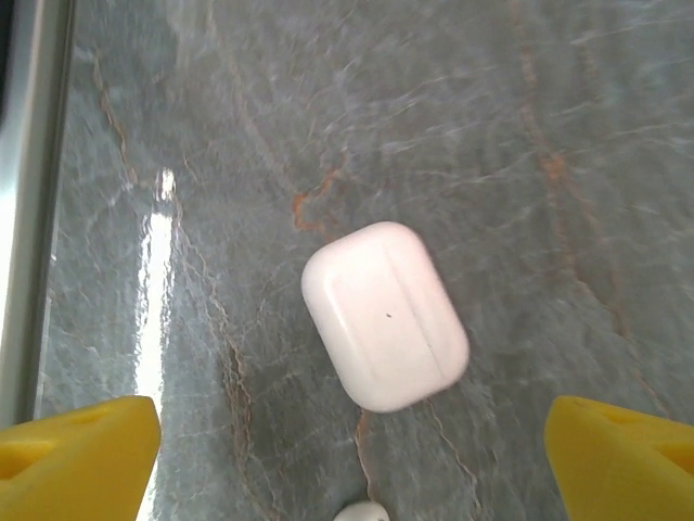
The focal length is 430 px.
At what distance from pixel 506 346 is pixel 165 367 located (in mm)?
123

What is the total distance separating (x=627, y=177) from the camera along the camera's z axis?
0.170 m

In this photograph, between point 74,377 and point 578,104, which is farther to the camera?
point 578,104

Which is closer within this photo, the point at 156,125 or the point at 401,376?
the point at 401,376

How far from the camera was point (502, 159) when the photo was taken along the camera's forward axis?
0.547 feet

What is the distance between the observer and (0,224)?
0.488 ft

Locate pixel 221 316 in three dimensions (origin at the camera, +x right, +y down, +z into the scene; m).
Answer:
(-0.046, 0.021, 0.151)

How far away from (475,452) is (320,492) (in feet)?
0.186

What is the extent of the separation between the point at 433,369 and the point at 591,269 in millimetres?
78

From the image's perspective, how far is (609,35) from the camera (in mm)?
178

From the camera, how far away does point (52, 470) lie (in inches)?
2.46

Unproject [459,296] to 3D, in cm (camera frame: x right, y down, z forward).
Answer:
(4.0, 1.5, 15.8)

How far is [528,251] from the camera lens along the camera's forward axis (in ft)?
0.533

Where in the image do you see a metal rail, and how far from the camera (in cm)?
(33,163), 15.3 cm

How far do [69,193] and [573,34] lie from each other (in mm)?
209

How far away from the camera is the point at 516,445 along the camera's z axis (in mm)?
153

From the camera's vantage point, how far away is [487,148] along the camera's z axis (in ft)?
0.548

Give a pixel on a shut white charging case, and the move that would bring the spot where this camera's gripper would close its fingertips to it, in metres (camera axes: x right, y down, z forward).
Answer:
(385, 315), offset (0.011, -0.016, 0.045)
